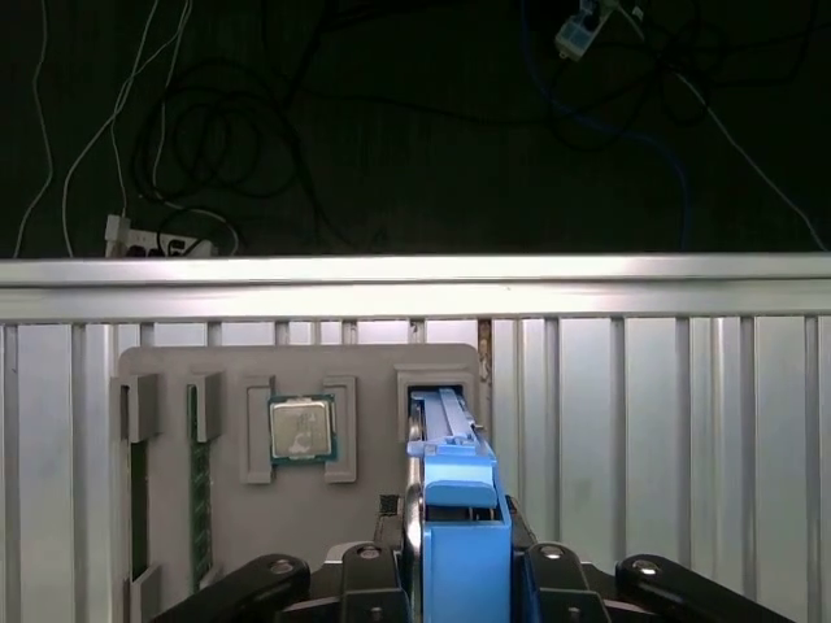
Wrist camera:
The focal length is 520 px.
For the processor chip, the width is 1.4 in.
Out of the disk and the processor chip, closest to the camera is the disk.
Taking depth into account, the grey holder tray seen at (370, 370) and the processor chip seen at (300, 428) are 2.0 in apart.
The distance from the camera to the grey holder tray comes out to 11.7 in.
